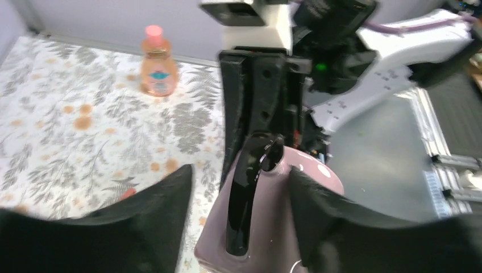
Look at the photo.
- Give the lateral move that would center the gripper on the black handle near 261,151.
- Right 1.3 cm.
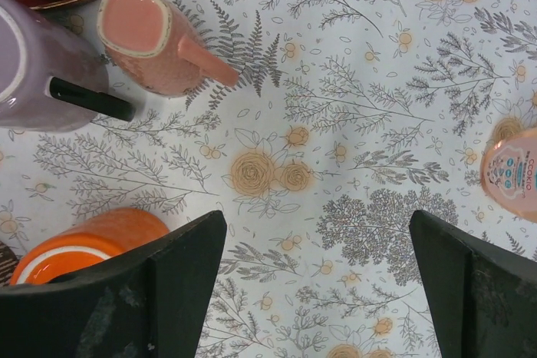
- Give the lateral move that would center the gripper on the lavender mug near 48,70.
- Left 17.3 cm.
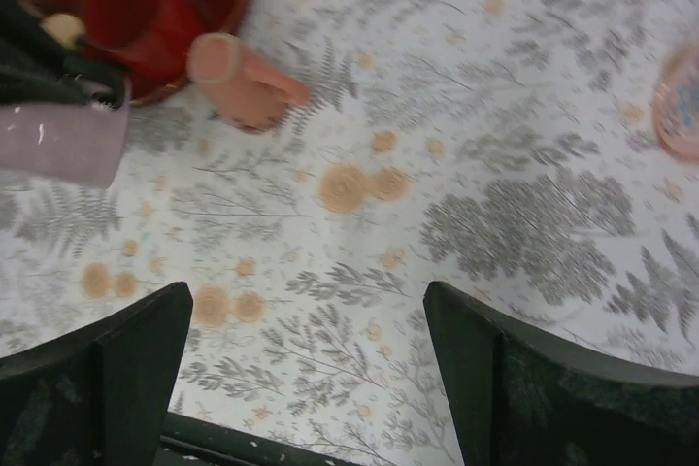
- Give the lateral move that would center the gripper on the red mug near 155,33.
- Left 13.4 cm.
